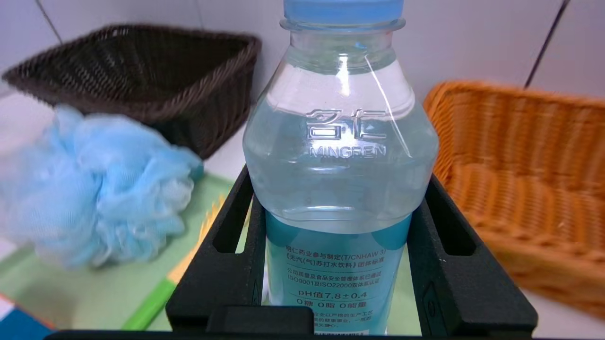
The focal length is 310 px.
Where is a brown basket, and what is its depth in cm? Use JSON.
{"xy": [164, 76], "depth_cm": 51.7}
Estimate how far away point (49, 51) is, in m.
0.431
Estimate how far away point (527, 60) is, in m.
0.289
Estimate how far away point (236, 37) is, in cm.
40.3
